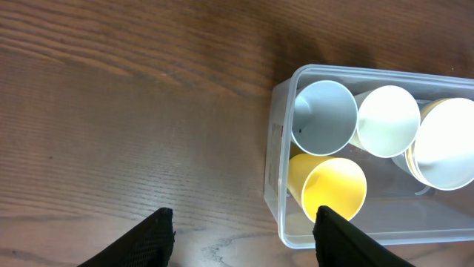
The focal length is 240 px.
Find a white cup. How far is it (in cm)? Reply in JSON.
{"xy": [324, 115], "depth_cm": 29.6}
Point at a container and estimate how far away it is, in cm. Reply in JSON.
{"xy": [407, 215], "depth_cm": 36.6}
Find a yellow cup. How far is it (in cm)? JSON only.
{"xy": [326, 178], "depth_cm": 30.3}
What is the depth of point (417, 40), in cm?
35.6
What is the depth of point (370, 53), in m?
0.34
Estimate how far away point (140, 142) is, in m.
0.30
